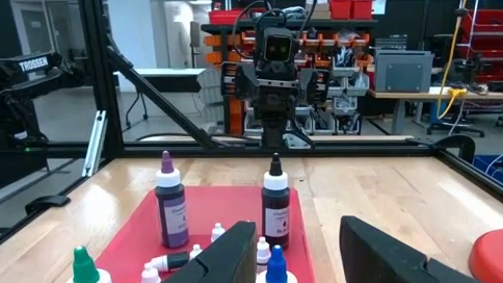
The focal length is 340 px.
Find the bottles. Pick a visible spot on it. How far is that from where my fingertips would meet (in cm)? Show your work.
Where the fingertips would meet: at (299, 228), depth ≈ 10.9 cm
Bottles: at (273, 206), depth ≈ 39.4 cm
Forward = object depth - fingertip depth = 39.4 - 10.9 = 28.5 cm
Right of the fingertips ≈ -0.2 cm
Down from the fingertips ≈ 2.3 cm
Total distance = sqrt(forward^2 + right^2 + down^2) = sqrt(28.5^2 + (-0.2)^2 + 2.3^2) = 28.6 cm
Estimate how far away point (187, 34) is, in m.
4.171
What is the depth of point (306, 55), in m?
1.943
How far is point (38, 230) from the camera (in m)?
0.462
